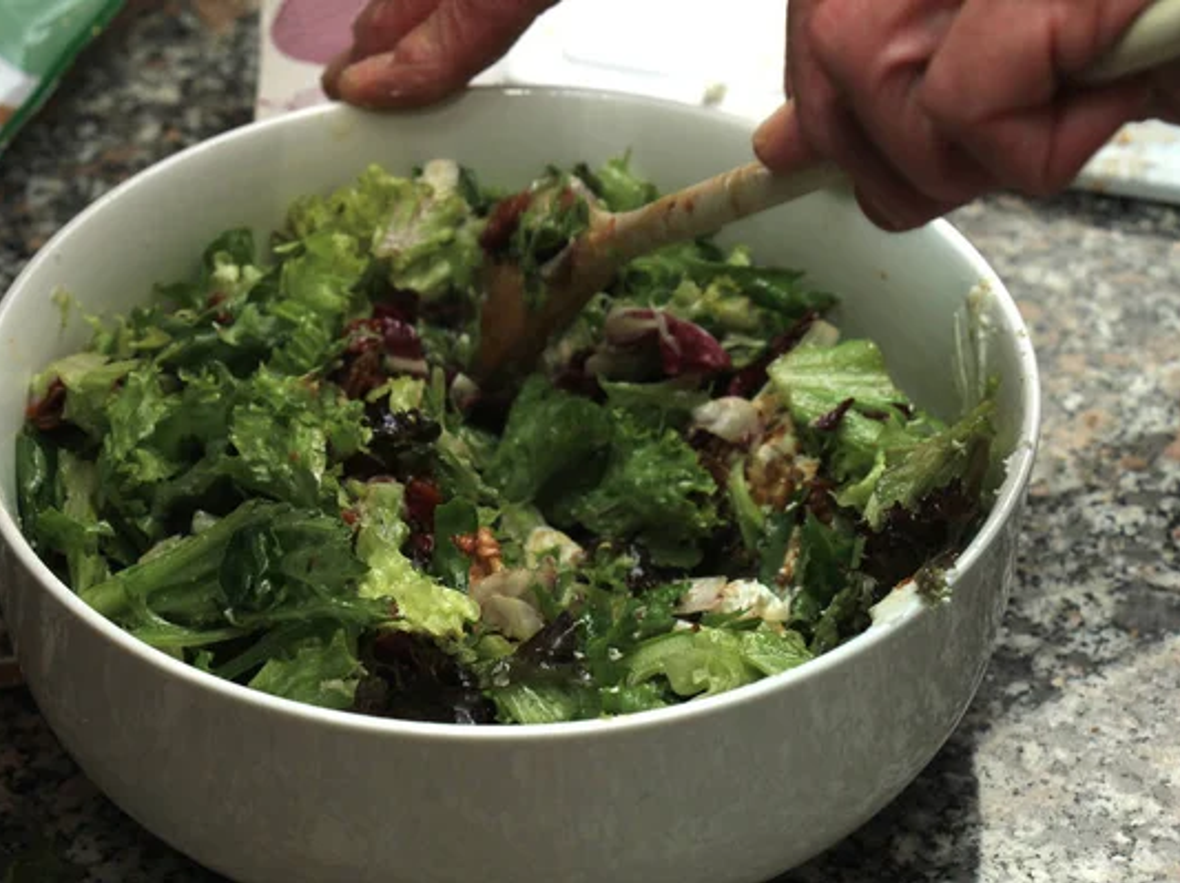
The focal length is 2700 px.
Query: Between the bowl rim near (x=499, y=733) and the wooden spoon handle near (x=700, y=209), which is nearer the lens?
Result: bowl rim
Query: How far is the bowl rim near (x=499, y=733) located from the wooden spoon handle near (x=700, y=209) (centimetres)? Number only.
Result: 16.6
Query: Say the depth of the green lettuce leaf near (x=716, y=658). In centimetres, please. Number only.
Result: 61.0
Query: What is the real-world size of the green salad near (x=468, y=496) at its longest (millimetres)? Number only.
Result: 241
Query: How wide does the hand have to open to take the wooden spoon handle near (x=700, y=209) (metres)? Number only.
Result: 0.013
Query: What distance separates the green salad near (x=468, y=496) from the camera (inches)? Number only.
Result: 26.8
